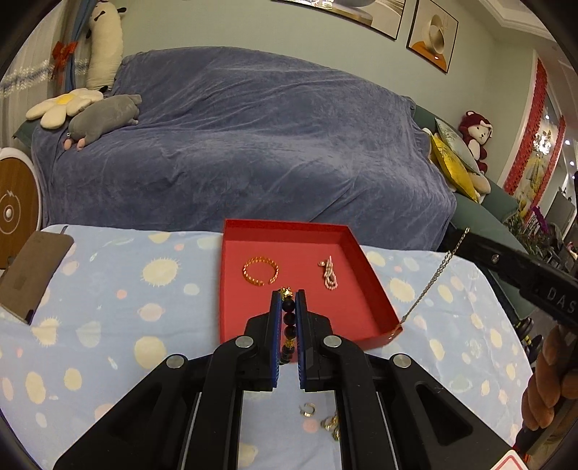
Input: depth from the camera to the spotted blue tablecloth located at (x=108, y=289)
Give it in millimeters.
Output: 259 millimetres
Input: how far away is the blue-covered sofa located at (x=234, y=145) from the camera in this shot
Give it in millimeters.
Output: 806 millimetres
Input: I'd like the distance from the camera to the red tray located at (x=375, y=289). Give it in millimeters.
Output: 342 millimetres
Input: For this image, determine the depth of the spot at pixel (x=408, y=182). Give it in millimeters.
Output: 973 millimetres
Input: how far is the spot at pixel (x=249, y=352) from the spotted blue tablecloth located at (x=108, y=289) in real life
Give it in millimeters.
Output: 328 millimetres
